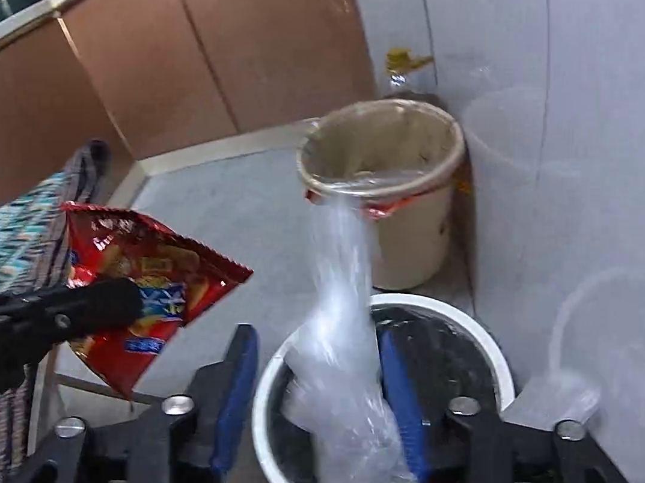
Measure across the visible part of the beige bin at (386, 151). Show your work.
True size ≈ 31.5 cm
Edge pixels: (348, 106), (446, 248)
Apparent size = √((446 - 348)² + (248 - 106)²) = 173 px
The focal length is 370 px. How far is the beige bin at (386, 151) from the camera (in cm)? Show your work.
Distance = focal length × true size / apparent size = 370 × 31.5 / 173 = 67.4 cm
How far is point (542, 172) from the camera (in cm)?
22.9
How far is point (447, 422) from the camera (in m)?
0.071
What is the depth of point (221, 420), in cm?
7.1
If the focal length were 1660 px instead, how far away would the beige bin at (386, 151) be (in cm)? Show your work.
Distance = focal length × true size / apparent size = 1660 × 31.5 / 173 = 302.3 cm
